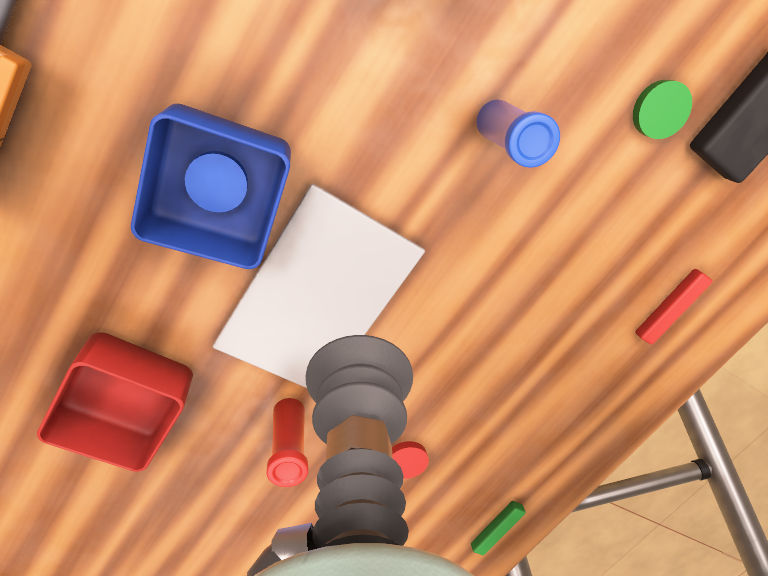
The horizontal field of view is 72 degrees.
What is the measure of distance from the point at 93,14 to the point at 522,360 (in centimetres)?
44.6

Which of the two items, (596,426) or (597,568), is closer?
(596,426)

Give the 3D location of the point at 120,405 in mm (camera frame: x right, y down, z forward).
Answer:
(-237, 106, 476)

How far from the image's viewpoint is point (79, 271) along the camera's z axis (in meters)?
0.417

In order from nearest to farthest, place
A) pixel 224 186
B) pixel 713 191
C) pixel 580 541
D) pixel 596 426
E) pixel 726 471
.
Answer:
pixel 224 186 < pixel 713 191 < pixel 596 426 < pixel 726 471 < pixel 580 541

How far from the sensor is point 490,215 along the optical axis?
44.5cm

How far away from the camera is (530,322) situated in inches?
19.77

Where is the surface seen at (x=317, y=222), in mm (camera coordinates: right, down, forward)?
(-52, -52, 417)

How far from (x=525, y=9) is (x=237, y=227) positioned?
26.6 cm

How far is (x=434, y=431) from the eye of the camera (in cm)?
54.8

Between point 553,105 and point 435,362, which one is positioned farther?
point 435,362

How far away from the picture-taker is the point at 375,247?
1.424ft

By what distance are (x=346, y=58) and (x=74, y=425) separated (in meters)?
0.379

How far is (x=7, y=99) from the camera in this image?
319 millimetres

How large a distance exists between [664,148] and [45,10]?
465 millimetres

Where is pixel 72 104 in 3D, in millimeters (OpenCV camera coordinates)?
(-214, -126, 363)

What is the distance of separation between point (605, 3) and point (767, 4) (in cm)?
13.0

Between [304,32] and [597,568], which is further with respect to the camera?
[597,568]

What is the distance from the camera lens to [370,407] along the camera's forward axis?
0.107m

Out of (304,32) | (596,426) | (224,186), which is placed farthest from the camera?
(596,426)

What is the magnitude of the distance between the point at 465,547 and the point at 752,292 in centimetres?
42.6

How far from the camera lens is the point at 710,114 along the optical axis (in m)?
0.432

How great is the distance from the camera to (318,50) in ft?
1.212
